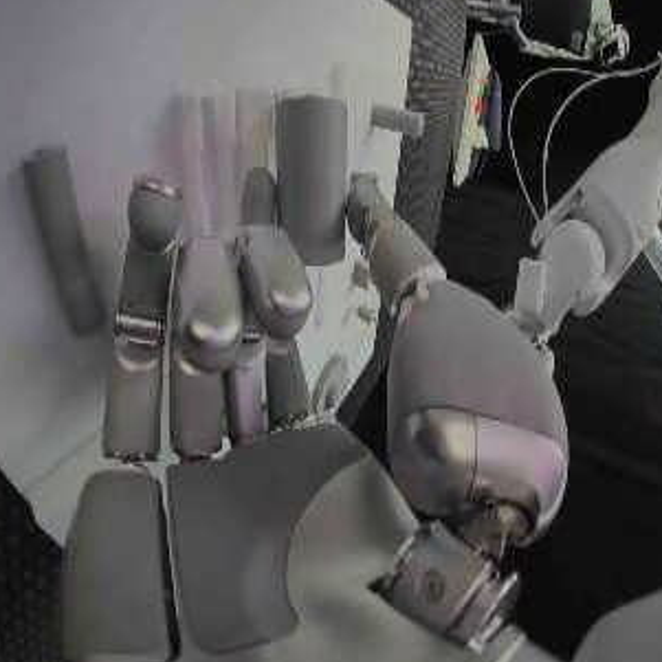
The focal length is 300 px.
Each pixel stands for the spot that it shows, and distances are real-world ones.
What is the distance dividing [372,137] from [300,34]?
4.87 inches

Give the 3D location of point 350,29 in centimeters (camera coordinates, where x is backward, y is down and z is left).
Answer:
(-16.1, -16.9, -1.7)

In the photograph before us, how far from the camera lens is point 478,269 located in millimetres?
1270

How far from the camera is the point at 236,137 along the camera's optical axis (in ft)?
0.376

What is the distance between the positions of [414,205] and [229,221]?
0.372 metres

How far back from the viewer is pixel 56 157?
0.055 meters

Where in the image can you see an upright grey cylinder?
(313, 168)

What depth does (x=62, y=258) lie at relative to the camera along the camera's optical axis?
69mm

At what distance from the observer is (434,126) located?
0.416 meters

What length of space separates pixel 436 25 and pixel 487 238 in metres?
1.187

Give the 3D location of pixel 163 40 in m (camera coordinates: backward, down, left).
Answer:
(-0.076, -0.085, 0.064)

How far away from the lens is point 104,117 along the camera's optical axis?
0.234ft

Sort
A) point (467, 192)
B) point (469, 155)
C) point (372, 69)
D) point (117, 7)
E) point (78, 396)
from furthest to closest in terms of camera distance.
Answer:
1. point (467, 192)
2. point (469, 155)
3. point (372, 69)
4. point (78, 396)
5. point (117, 7)

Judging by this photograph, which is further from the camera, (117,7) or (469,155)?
(469,155)

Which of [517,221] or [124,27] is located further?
[517,221]

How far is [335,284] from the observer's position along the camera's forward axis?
27.5 centimetres

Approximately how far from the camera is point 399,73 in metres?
0.248

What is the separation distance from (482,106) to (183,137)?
1504 mm

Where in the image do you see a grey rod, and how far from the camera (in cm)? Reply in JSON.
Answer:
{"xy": [58, 240], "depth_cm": 6.5}
